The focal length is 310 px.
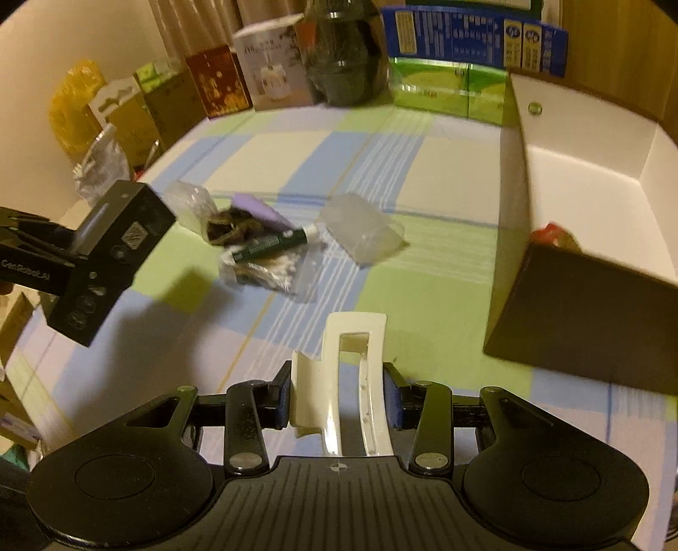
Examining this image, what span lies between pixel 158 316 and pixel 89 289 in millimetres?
124

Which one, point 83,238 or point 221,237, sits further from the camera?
point 221,237

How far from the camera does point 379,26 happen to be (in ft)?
1.291

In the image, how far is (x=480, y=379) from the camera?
0.673 feet

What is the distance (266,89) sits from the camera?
0.523 metres

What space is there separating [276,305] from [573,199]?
1.172ft

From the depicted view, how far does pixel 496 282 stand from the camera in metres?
0.229

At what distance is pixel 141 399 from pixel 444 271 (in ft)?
0.972

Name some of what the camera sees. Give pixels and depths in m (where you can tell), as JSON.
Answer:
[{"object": "green tube", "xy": [271, 244], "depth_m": 0.281}, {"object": "dark jar", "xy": [343, 55], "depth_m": 0.418}, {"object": "dark scrunchie", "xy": [229, 227], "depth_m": 0.293}, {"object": "clear lid", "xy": [362, 233]}, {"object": "brown open cardboard box", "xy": [593, 204], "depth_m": 0.281}]

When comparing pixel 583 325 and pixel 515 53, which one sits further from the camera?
pixel 515 53

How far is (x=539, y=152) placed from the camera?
1.150 feet

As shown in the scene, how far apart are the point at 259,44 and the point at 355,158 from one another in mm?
327

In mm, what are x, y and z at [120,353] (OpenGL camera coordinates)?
(-226, -62, -269)

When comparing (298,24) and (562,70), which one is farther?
(298,24)

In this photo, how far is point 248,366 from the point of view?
24.2 centimetres

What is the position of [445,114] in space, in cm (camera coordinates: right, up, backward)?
(18.1, 30.0, -44.8)

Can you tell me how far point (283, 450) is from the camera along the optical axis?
0.192 metres

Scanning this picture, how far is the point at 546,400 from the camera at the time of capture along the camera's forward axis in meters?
0.183
